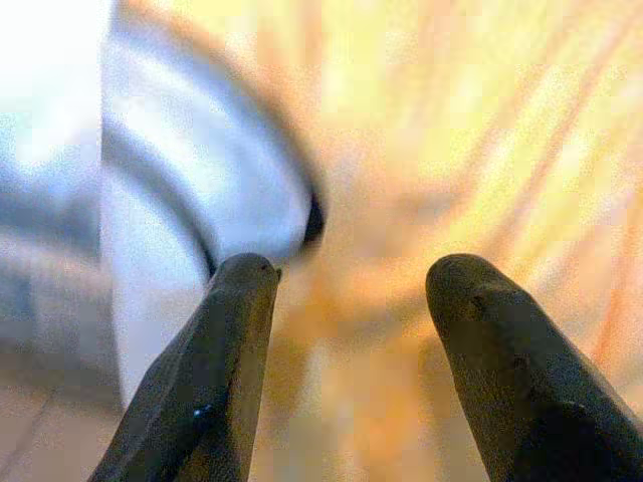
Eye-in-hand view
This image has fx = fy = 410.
From the lens, point (439, 34) is about 5 inches away.
From the lens, point (502, 135) is about 5 inches away.
From the lens, point (461, 235) is about 5 inches away.
